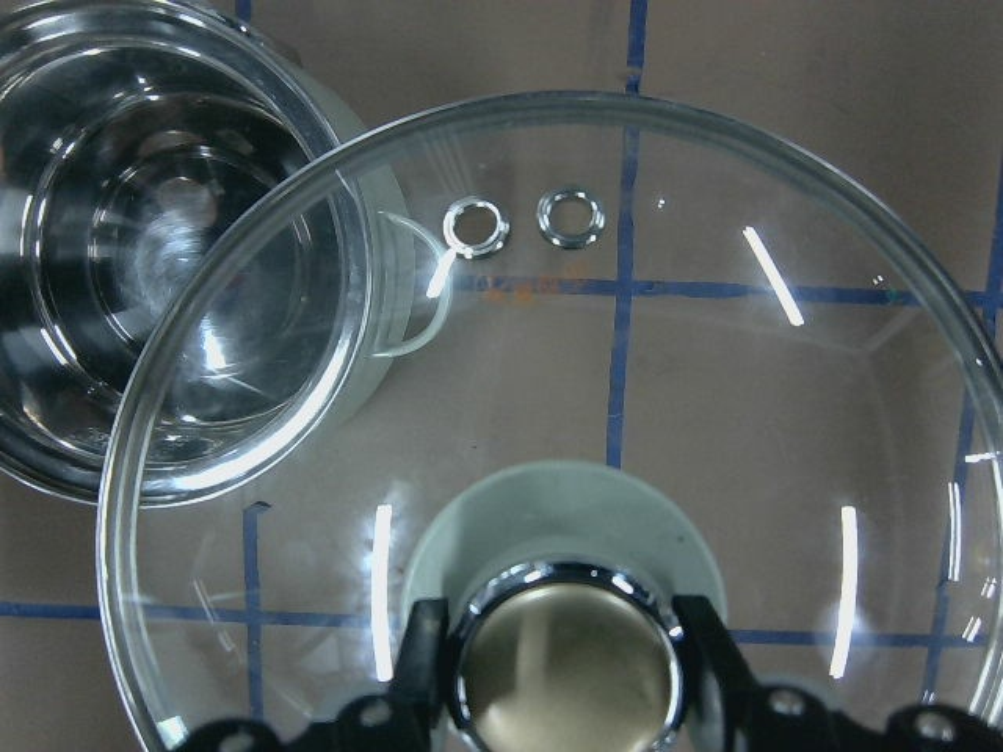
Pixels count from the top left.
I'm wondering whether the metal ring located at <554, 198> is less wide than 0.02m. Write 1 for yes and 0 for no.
0

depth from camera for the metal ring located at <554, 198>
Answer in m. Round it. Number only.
0.44

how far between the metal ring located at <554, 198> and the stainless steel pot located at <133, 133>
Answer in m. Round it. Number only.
0.24

